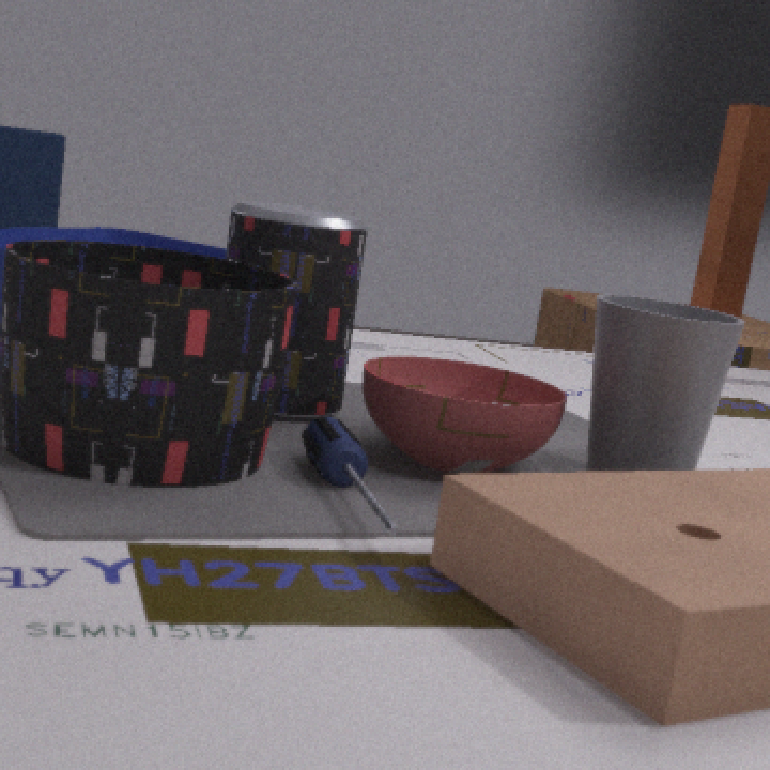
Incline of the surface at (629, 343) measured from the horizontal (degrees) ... 83
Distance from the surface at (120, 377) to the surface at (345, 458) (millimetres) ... 107
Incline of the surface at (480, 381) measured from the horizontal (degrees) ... 82
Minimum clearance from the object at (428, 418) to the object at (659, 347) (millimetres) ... 13
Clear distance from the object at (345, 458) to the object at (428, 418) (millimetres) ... 17
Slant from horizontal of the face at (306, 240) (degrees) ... 90
